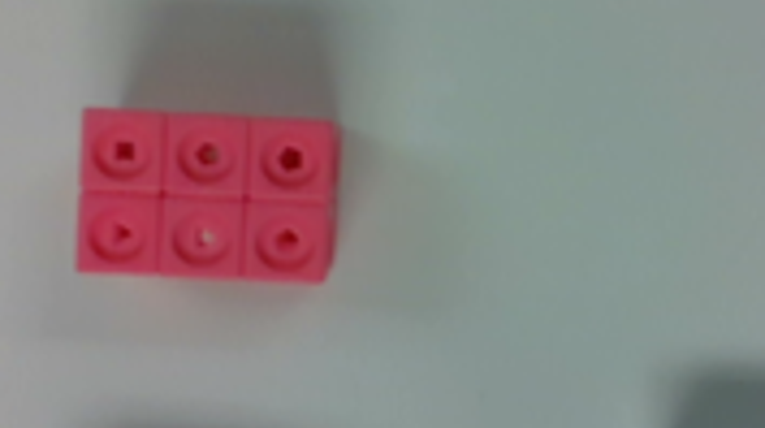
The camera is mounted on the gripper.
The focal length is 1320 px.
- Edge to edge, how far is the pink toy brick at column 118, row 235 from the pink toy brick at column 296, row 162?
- 2 centimetres
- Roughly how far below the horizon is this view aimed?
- 87°
